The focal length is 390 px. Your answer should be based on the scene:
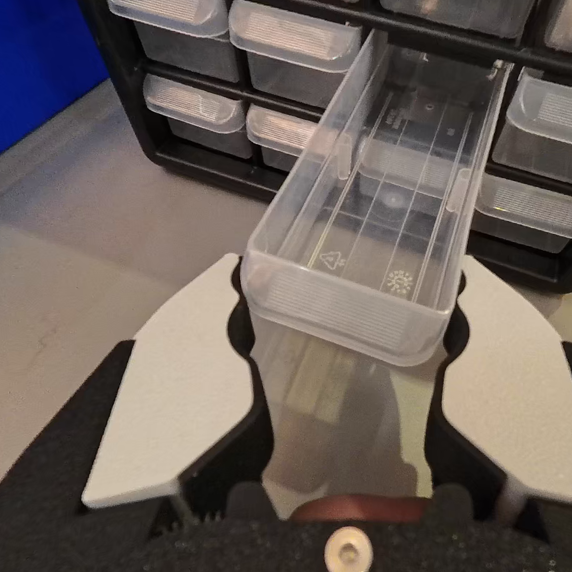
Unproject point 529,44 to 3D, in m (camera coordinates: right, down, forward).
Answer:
(0.087, -0.085, 0.123)

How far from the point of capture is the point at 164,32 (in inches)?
7.72

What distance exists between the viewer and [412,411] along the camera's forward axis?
168 mm

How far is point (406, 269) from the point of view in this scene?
0.130m

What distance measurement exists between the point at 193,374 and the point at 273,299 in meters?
0.031

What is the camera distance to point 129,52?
20.9 cm

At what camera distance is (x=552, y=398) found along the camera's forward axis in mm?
66

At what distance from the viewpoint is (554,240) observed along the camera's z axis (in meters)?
0.175

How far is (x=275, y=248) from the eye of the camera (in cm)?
12.0

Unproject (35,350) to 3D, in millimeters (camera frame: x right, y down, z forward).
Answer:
(-111, 30, 204)

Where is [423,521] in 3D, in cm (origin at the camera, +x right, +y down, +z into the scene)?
(2.1, 3.4, 5.4)

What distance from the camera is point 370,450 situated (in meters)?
0.161

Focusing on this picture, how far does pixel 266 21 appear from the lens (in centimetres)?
16.0

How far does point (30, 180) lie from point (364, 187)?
22.1 centimetres
